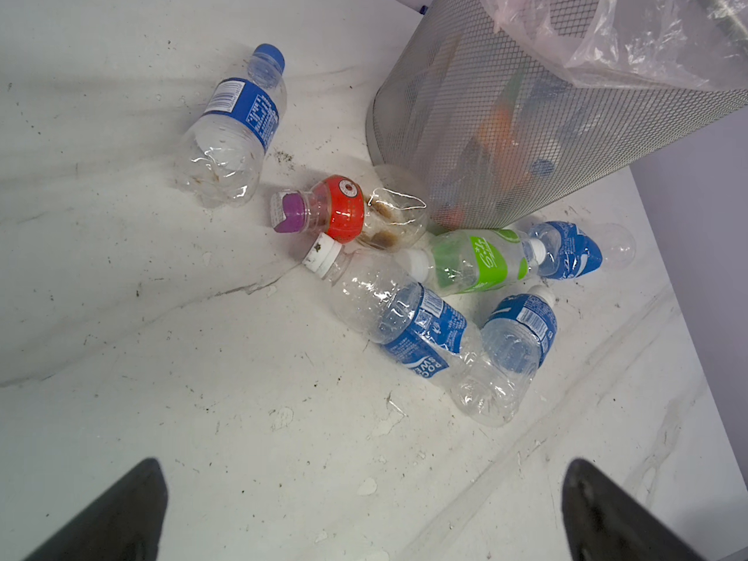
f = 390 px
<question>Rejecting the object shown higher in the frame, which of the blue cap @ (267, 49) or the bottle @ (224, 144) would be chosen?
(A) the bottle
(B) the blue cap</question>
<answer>(A)</answer>
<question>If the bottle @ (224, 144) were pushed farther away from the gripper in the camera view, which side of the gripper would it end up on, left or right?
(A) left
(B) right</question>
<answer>(A)</answer>
